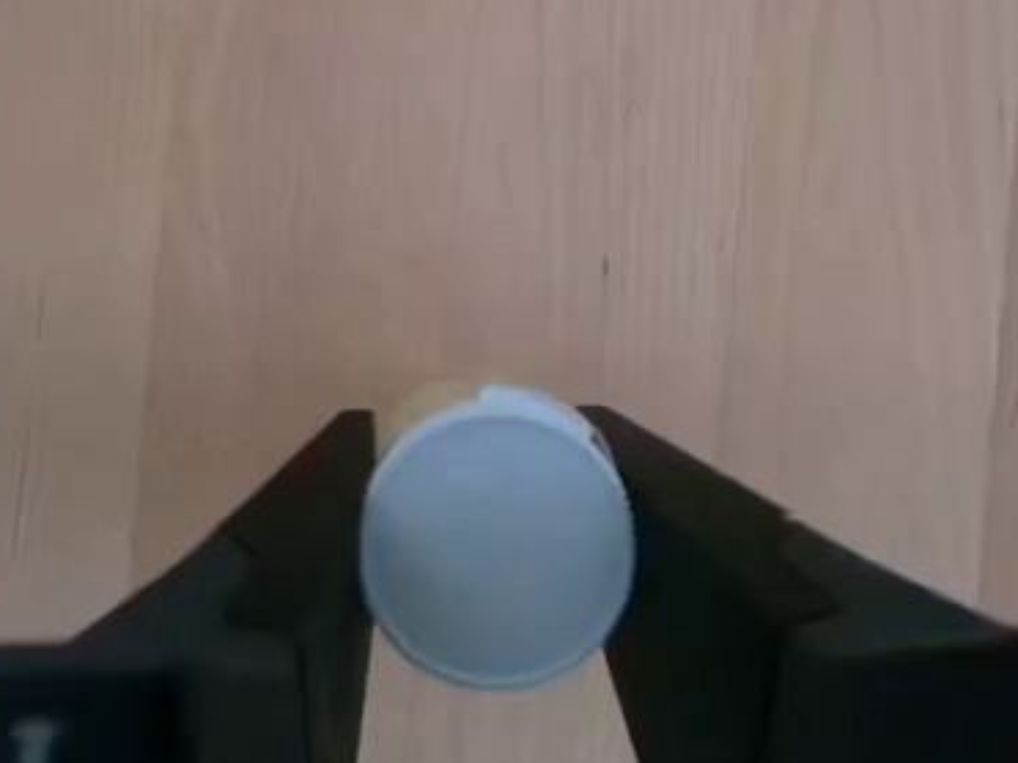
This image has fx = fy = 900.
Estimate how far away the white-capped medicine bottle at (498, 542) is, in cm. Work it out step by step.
True span ≈ 2.8 cm
Edge pixels: (498, 382), (498, 690)
Apparent span = 690 - 382 = 308 px
Depth = focal length × true span / apparent span = 900 × 2.8 / 308 = 8.2 cm
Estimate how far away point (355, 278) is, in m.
0.144
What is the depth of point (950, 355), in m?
0.148
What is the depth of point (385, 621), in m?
0.082
